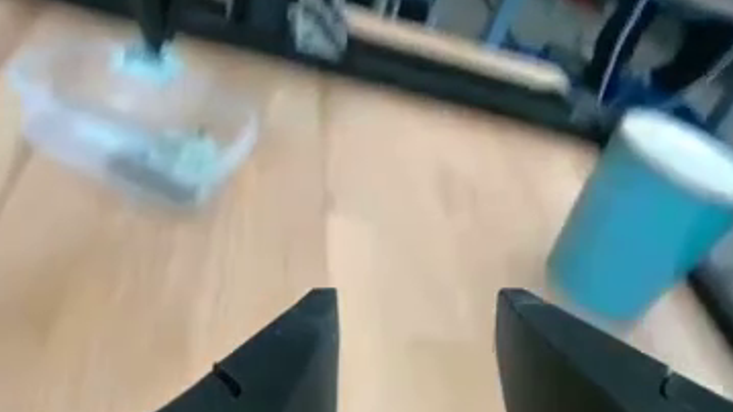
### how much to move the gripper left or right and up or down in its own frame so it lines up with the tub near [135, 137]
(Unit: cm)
left by 13.7 cm and down by 4.5 cm

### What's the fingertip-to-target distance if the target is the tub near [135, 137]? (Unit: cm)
31.3 cm

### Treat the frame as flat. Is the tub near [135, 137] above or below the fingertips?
above

